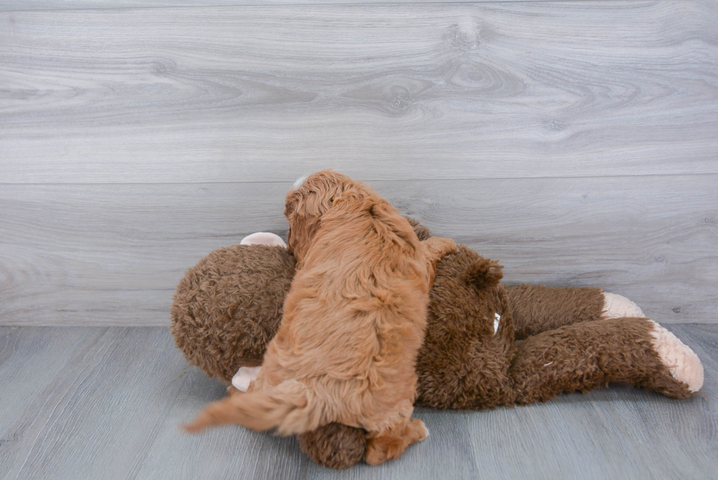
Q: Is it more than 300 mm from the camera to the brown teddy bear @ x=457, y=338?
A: yes
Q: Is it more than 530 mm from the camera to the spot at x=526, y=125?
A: yes
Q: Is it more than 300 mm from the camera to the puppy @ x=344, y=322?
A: yes
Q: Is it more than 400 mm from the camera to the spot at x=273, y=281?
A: yes
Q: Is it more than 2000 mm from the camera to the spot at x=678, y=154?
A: no
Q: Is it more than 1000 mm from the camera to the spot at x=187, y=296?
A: no
